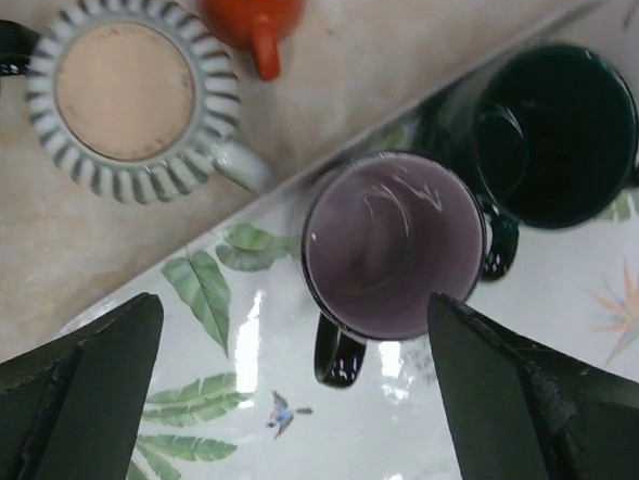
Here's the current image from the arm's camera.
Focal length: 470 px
### Reading the picture as a north-up map, is the orange mug at [252, 12] further north than the lilac mug at [395, 248]?
yes

### Measuring x from the photo's centre, increasing to the right, is the leaf-print tray at [622, 288]'s horizontal error negative or positive?
positive

### To drop the leaf-print tray at [622, 288] out of the shot soonest, which way should the camera pan, right or left?
left

### Moving from the orange mug at [252, 12] to the lilac mug at [395, 248], does the horizontal pixel coordinate increase?
yes

